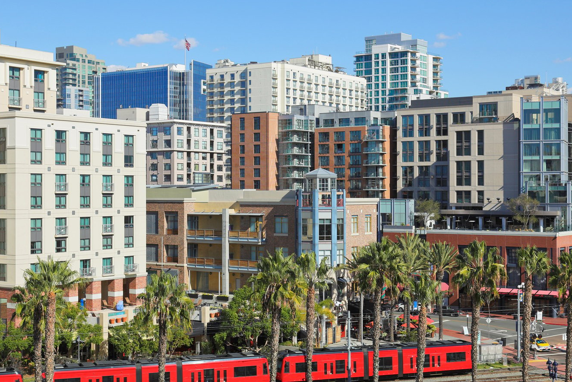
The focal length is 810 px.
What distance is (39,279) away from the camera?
51894 millimetres

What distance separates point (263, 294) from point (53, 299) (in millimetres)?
14649

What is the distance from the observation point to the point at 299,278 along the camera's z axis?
57851mm

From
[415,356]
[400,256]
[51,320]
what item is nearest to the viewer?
[51,320]

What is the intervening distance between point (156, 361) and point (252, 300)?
33.9 ft

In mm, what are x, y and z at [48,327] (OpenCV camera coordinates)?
(-15198, 8768, 51664)

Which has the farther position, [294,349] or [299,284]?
[294,349]

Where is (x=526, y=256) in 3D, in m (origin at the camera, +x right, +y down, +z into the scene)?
(18.96, 5.17, 65.00)

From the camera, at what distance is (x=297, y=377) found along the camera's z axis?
235 ft

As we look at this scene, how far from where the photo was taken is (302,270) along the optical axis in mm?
59117

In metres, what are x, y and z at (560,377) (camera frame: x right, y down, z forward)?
(25.71, 17.40, 77.05)

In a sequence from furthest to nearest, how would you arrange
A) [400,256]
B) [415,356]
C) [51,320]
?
[415,356] > [400,256] > [51,320]

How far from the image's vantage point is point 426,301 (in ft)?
194

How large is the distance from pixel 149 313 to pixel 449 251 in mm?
24297

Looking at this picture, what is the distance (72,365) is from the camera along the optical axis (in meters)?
65.9

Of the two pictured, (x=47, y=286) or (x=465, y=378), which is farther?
(x=465, y=378)

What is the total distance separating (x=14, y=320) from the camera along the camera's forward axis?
78201 millimetres

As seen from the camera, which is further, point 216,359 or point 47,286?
point 216,359

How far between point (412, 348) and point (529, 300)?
627 inches

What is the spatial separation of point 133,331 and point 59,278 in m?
23.7

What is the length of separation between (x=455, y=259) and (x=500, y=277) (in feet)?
14.2

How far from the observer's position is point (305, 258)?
59166mm

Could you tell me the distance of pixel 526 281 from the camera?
204 feet
